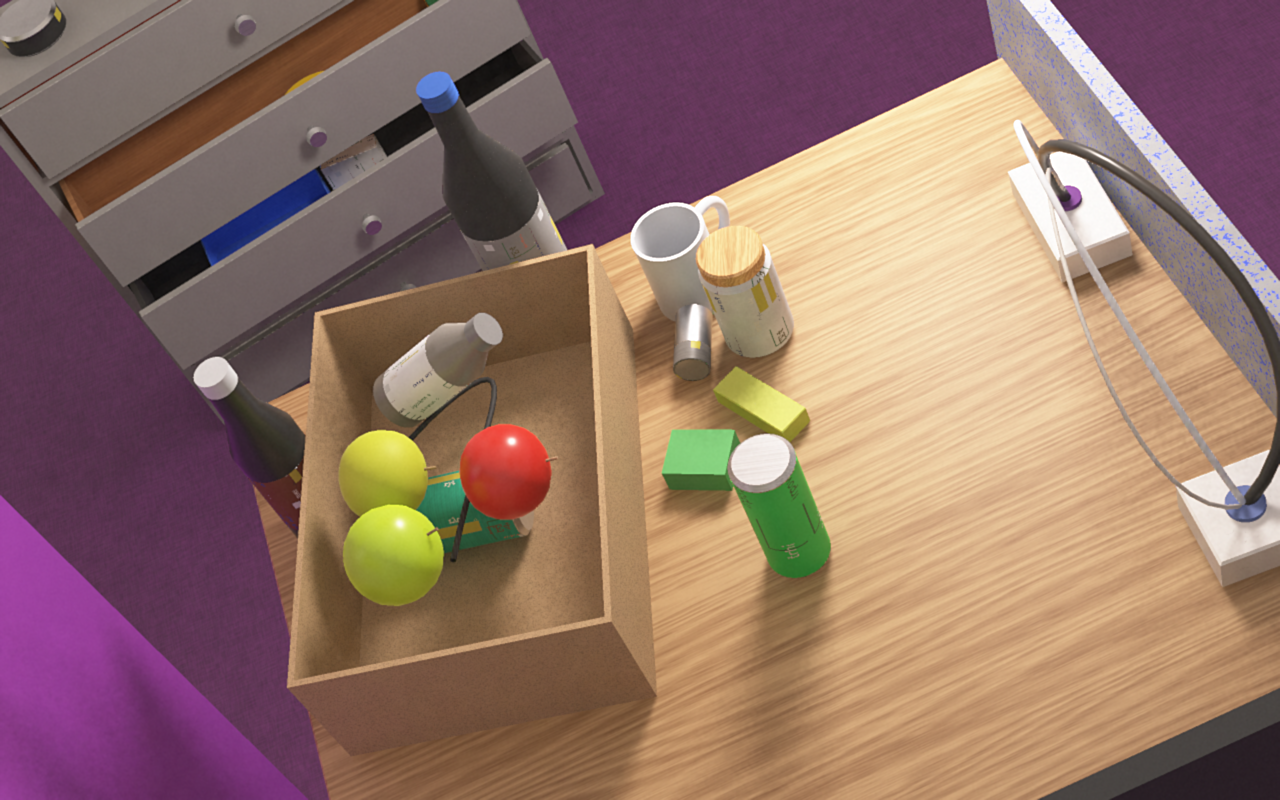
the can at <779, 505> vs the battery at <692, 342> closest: can
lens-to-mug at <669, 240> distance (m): 1.68
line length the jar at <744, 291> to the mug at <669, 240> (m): 0.15
